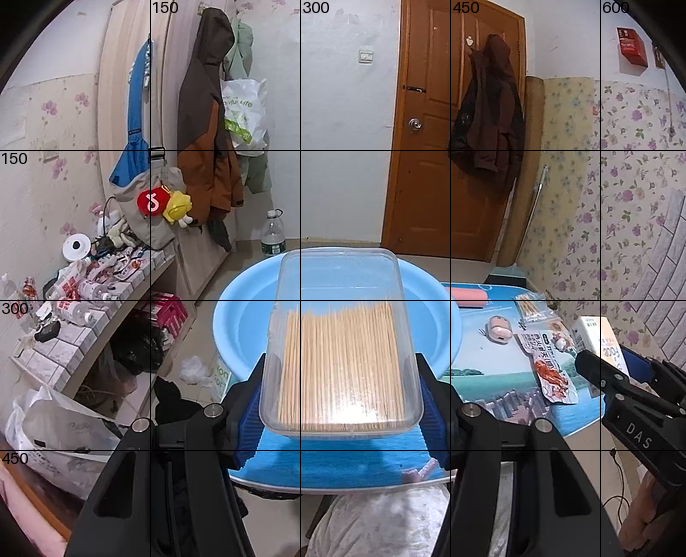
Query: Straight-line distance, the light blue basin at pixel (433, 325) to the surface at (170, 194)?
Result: 93.4 centimetres
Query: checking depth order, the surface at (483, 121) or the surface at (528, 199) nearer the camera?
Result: the surface at (483, 121)
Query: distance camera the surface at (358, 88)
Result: 117.8 centimetres
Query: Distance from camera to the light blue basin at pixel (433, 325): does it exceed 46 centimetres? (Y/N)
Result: N
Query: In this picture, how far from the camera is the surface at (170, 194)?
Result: 75.0 centimetres
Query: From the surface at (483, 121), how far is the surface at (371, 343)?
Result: 158.7 centimetres
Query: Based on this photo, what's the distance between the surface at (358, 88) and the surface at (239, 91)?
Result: 69.5 centimetres
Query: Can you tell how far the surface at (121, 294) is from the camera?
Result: 60.0 centimetres
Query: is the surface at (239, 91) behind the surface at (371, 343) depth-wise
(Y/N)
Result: Y
